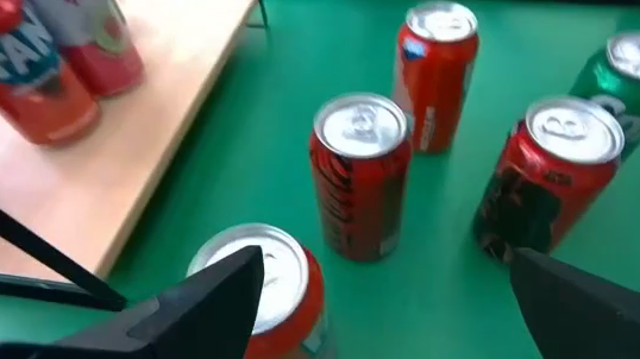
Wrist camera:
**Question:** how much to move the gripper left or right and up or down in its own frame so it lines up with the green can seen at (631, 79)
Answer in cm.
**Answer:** right: 17.2 cm, up: 4.2 cm

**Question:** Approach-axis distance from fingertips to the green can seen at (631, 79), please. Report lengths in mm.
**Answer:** about 166 mm

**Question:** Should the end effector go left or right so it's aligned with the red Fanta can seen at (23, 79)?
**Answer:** left

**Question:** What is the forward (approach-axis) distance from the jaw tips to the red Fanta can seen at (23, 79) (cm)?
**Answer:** about 19.1 cm

